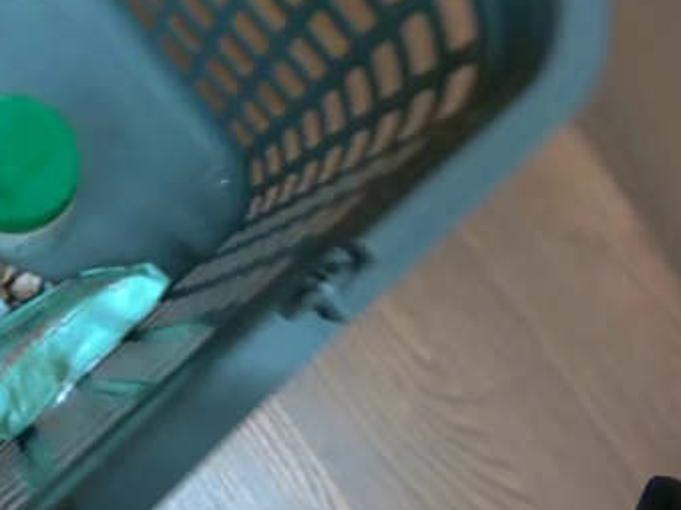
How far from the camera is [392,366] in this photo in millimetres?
491

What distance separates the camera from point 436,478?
1.596ft

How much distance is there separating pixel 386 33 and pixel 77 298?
19.6cm

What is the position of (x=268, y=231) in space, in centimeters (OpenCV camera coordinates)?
(-3.6, -1.1, 31.5)

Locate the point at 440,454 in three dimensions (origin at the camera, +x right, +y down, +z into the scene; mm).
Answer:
(73, 148, 492)

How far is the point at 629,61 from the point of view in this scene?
1.945 feet

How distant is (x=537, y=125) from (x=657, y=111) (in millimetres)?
441

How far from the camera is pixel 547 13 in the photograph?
233 mm

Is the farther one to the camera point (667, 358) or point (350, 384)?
point (667, 358)

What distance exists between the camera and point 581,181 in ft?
2.012

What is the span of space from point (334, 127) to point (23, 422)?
209 mm

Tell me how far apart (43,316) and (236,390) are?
0.195 metres

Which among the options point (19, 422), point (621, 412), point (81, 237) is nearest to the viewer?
point (19, 422)

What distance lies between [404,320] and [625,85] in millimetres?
291

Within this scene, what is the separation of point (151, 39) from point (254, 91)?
89mm

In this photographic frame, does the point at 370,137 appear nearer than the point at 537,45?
No

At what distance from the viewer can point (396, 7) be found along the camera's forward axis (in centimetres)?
28.9

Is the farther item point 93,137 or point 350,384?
point 350,384

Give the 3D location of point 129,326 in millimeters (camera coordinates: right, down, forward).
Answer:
(-109, 37, 324)

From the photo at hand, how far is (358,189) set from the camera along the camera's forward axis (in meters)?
0.243

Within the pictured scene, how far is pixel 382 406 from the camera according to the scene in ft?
1.574

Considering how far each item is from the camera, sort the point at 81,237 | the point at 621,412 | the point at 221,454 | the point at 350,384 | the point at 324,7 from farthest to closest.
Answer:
the point at 621,412 → the point at 350,384 → the point at 221,454 → the point at 81,237 → the point at 324,7

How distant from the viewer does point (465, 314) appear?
52.9cm
